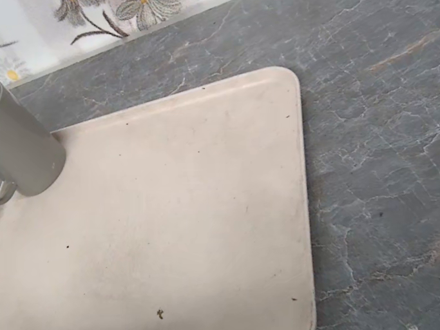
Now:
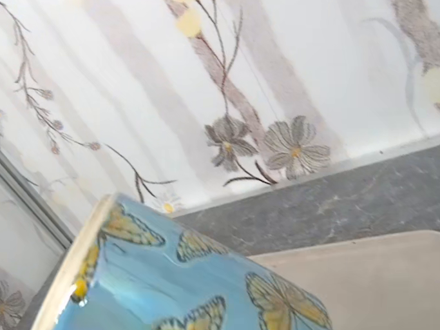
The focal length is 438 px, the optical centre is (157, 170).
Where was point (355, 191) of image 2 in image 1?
[205, 34]
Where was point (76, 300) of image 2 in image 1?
moved
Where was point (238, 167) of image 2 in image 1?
[85, 20]
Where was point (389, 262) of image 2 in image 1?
[236, 103]
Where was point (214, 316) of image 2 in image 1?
moved
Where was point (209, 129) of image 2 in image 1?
out of view
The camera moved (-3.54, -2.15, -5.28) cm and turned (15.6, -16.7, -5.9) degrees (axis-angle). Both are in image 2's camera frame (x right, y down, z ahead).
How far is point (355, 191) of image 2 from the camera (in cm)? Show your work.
In image 1: (205, 34)
Lens distortion: small, but non-square pixels can throw off triangulation
Estimated depth ≈ 57.3 cm
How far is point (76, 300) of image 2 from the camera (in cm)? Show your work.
In image 1: it moved, so can't triangulate
Estimated depth ≈ 16.2 cm
